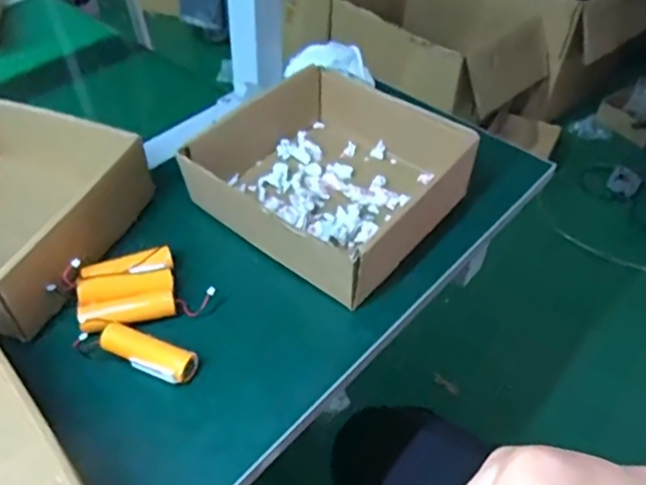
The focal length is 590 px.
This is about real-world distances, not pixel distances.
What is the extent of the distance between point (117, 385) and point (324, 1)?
1.687 meters

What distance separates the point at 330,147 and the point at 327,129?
0.020m

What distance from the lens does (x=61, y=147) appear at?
571 millimetres

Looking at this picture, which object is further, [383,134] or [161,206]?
[383,134]

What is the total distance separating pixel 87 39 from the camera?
96.1 centimetres

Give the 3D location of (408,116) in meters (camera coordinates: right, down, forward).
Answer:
(0.081, -0.119, 0.559)

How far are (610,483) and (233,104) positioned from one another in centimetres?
56.0

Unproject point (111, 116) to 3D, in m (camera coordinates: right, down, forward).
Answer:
(-0.381, -0.227, 1.063)

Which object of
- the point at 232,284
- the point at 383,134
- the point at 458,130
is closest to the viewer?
the point at 232,284

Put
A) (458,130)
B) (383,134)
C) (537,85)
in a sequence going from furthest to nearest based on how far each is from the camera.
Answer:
(537,85) > (383,134) > (458,130)

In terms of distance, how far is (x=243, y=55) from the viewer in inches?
25.52

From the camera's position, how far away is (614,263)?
1573 millimetres

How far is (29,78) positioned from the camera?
0.995 metres

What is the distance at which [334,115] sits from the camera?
2.085 ft

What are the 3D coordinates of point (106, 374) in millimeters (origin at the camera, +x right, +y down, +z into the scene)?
(-161, 98, 439)

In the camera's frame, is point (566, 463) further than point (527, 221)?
No

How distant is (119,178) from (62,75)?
1.991 ft

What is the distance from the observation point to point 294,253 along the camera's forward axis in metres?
0.475

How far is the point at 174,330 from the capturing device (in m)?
0.461

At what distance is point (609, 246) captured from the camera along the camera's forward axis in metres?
1.597

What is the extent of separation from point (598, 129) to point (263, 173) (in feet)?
5.627

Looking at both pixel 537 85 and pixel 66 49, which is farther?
pixel 537 85

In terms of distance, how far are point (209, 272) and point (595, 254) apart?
4.479ft
